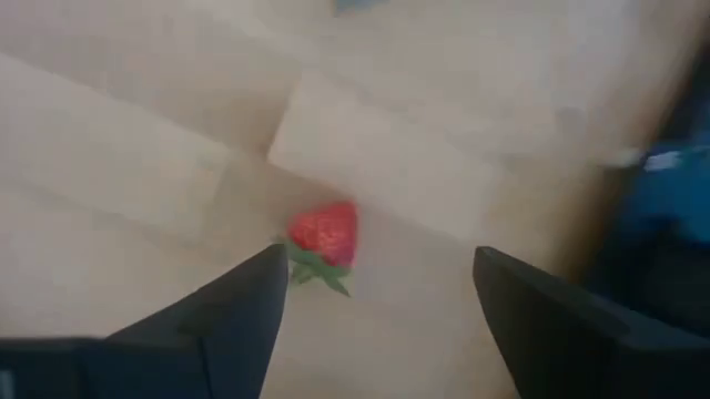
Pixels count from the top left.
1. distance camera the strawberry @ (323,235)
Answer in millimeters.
141 mm
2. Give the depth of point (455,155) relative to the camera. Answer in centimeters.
17.2 cm
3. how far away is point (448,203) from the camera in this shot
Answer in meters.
0.176 m
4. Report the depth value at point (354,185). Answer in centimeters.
16.8 cm
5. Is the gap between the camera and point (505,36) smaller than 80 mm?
No
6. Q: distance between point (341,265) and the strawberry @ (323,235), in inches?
0.6 in
